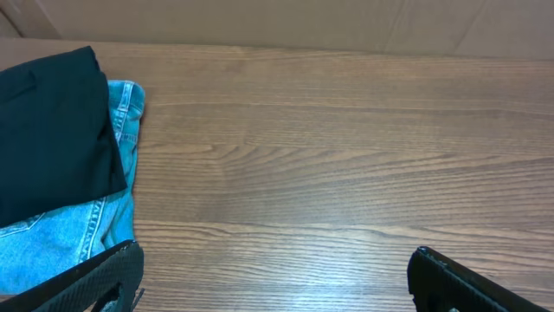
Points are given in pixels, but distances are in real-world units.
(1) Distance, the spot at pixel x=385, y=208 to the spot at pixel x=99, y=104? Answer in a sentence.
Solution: That's roughly 393 millimetres.
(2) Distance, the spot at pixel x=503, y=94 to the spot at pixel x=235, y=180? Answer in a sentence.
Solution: That's roughly 520 millimetres.
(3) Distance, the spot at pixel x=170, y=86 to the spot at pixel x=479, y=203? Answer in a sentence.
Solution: That's roughly 518 millimetres.
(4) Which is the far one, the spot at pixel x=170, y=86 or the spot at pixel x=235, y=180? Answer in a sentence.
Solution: The spot at pixel x=170, y=86 is farther.
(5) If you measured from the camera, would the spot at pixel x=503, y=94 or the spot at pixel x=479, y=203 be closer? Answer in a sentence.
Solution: The spot at pixel x=479, y=203 is closest.
